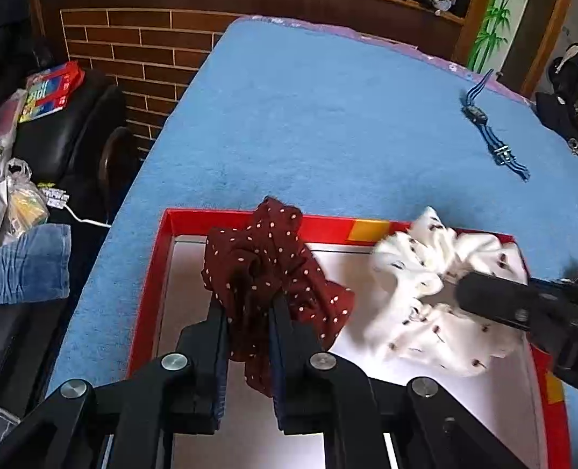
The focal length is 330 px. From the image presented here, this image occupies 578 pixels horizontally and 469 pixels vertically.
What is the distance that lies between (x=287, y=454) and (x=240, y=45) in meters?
0.481

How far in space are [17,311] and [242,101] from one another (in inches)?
21.77

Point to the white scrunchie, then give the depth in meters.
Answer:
(440, 294), 0.142 meters

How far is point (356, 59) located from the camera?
45.3 cm

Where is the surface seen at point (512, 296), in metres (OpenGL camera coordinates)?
(0.097, -0.028, -0.118)

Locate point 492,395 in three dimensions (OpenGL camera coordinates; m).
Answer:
(0.139, -0.108, -0.171)

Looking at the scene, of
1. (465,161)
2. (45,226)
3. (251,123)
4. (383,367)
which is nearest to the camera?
(383,367)

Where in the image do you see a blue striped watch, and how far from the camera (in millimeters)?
(480, 121), 407 millimeters

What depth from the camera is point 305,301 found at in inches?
4.75

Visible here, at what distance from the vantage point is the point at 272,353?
0.087 metres

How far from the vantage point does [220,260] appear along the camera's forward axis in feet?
0.373

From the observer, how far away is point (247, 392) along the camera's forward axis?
0.502 ft

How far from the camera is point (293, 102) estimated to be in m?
0.340

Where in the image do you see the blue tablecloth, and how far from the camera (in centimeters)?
(332, 110), 34.3 centimeters

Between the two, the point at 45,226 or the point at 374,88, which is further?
the point at 45,226

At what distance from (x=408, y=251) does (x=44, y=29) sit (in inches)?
45.24

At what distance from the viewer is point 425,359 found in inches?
5.65

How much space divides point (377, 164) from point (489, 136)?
228 mm

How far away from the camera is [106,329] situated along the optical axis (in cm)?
16.5

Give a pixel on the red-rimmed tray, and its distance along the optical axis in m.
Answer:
(198, 220), 0.185 m

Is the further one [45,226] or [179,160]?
[45,226]

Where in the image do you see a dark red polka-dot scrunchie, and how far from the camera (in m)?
[274,260], 0.123 m
